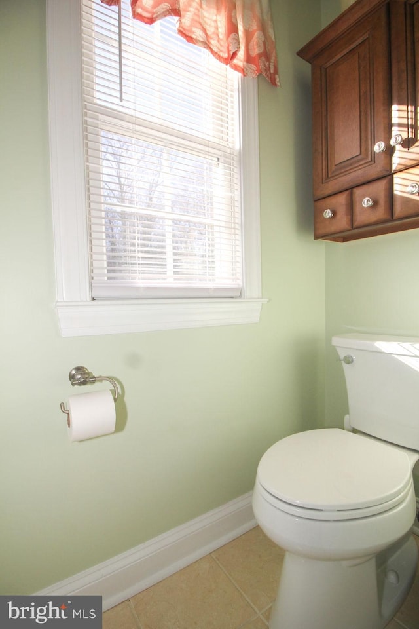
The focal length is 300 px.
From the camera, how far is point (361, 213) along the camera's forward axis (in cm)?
116

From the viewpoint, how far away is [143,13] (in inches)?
36.6

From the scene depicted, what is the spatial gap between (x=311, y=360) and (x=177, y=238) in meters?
0.97

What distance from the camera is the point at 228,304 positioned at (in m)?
1.23

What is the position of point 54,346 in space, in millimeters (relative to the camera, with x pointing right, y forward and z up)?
(-480, 912, -100)

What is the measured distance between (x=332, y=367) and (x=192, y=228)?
3.49 ft

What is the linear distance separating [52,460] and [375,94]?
1653 mm

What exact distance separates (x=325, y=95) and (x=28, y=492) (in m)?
1.83

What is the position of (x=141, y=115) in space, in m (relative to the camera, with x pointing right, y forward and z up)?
(-0.24, 1.06, 0.71)

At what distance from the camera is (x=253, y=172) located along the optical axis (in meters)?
1.30

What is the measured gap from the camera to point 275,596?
3.33 feet

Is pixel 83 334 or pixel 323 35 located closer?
pixel 83 334

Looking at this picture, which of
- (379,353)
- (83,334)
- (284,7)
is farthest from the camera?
(284,7)

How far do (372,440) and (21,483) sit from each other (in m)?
1.15

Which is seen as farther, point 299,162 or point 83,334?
point 299,162

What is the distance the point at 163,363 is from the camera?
1.11 meters

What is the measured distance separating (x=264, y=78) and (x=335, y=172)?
1.87 ft

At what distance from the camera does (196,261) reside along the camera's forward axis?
119cm

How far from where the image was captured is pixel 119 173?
40.0 inches

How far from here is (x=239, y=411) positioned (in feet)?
4.32

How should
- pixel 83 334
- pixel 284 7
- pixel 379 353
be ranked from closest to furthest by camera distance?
1. pixel 83 334
2. pixel 379 353
3. pixel 284 7

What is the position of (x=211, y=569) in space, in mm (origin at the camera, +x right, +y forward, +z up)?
(6, 1134, -979)

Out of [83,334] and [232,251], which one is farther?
[232,251]
